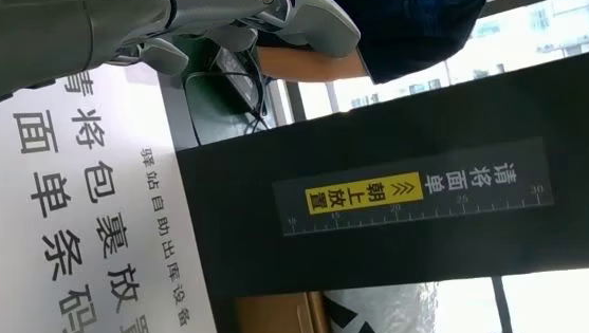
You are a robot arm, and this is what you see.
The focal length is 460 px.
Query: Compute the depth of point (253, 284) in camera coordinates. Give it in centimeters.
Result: 40.1 cm
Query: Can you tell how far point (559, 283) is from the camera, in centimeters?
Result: 230.5 cm
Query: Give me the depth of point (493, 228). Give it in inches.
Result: 13.3 in
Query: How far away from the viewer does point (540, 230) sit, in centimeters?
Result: 32.9 cm
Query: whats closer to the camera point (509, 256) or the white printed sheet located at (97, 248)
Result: the white printed sheet located at (97, 248)
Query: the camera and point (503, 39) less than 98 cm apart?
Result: no
